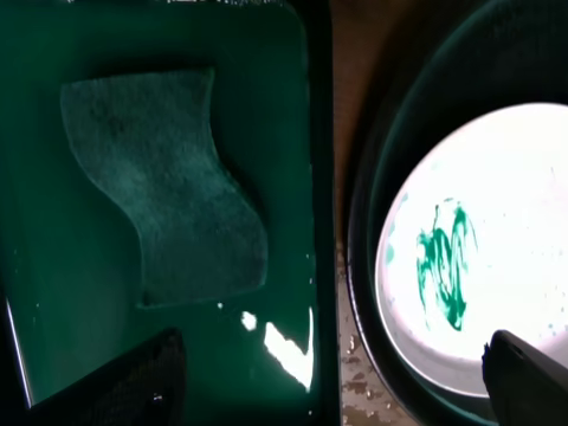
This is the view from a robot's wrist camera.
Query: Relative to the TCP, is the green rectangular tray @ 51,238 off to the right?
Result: no
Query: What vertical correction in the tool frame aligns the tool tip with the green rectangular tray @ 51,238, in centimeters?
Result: It's 3.1 cm down.
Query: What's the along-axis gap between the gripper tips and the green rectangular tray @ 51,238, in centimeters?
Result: 11.0 cm from the fingertips.
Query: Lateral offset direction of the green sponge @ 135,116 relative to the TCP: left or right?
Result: Left!
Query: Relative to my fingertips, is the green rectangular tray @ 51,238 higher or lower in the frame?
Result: In the frame, the green rectangular tray @ 51,238 appears higher than the fingertips.
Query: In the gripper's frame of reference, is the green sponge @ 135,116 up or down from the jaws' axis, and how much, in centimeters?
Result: Go 3.5 cm up.
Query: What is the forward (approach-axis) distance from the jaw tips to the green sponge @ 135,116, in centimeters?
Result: Looks like 10.9 cm.
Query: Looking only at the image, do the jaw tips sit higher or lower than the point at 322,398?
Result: In the image, the jaw tips appear higher than the point at 322,398.
